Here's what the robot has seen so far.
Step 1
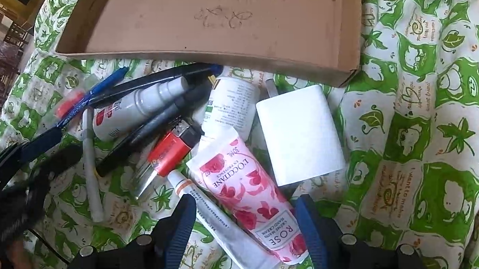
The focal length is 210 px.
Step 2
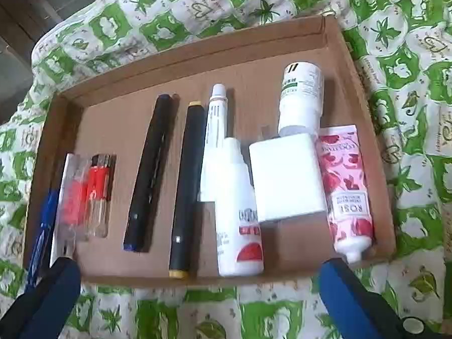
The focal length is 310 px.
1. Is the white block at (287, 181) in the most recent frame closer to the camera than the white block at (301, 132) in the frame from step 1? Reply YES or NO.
NO
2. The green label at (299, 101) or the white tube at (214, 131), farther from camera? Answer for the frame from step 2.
the white tube
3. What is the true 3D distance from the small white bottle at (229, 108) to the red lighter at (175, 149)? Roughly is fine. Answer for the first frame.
2 in
